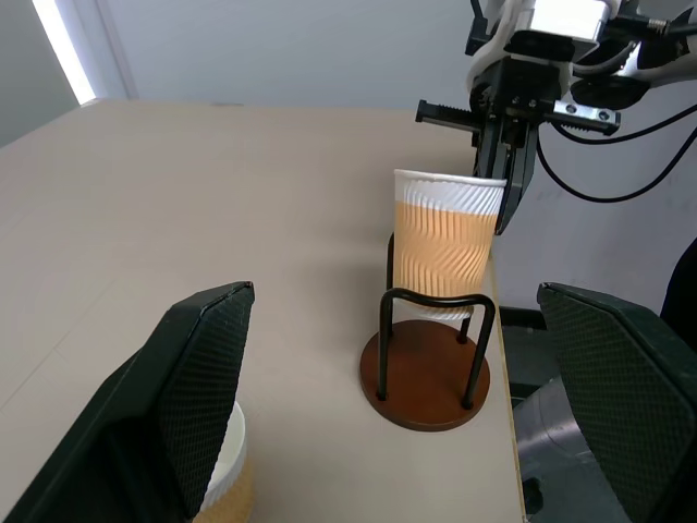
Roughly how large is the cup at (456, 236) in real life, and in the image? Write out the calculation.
Actual size ~ 5.9 cm
Endpoints: (395, 230), (491, 240)
Size in the image = sqrt((491 - 395)**2 + (240 - 230)**2) = 97 px
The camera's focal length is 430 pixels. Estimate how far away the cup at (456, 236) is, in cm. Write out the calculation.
Depth = focal length * actual size / size in the image = 430 * 5.9 / 97 = 26.2 cm
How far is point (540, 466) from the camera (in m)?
0.539
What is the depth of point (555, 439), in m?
0.498
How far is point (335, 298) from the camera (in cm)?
41.0
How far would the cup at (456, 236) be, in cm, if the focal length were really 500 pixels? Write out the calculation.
Depth = focal length * actual size / size in the image = 500 * 5.9 / 97 = 30.4 cm
